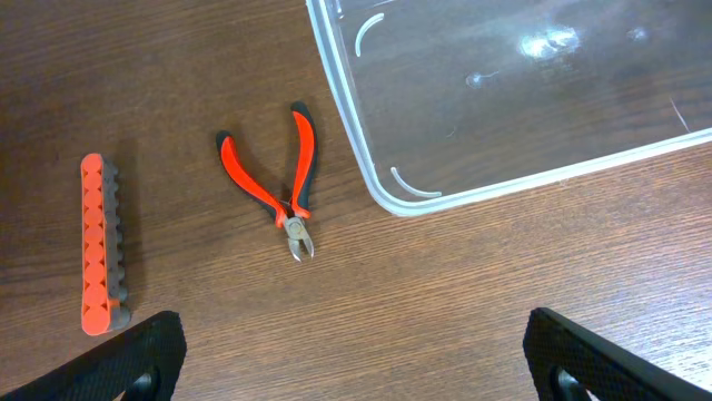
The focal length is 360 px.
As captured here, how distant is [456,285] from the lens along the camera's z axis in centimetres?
23.6

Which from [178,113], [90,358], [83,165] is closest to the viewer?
[90,358]

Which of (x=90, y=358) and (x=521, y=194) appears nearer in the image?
(x=90, y=358)

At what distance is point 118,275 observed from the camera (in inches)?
9.67

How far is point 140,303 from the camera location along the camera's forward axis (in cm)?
24.9

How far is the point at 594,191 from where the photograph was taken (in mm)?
241

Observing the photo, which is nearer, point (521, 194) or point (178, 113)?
point (521, 194)

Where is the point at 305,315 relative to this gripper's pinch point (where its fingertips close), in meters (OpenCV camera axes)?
(-0.033, 0.042, 0.144)

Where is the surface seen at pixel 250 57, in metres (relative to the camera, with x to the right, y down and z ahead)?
(-0.082, -0.112, 0.279)

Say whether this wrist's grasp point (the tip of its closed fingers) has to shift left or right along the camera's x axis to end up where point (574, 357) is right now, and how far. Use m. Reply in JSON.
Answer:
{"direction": "right", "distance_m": 0.047}

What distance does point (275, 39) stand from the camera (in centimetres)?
28.0

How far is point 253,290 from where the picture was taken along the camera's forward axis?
0.803 feet

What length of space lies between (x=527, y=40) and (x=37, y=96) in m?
0.385

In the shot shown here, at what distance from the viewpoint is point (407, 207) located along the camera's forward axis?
24.8 centimetres

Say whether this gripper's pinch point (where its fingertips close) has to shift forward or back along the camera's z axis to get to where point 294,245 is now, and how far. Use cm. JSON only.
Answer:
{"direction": "forward", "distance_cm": 14.5}

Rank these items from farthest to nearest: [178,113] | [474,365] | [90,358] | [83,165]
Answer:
[178,113] → [83,165] → [474,365] → [90,358]

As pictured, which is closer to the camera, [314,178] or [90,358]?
[90,358]

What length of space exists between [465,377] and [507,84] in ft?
0.660

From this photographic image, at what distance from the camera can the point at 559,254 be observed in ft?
0.770

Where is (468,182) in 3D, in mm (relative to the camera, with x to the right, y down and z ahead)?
(77, -13, 248)

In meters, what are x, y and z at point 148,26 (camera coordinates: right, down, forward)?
(-0.170, -0.143, 0.292)

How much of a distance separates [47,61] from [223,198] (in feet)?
0.647

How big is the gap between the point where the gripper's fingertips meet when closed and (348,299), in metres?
0.147

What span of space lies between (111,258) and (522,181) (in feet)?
0.922

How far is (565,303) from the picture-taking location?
0.750 feet

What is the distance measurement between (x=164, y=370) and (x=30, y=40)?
356mm

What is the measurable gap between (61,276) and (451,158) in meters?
0.291
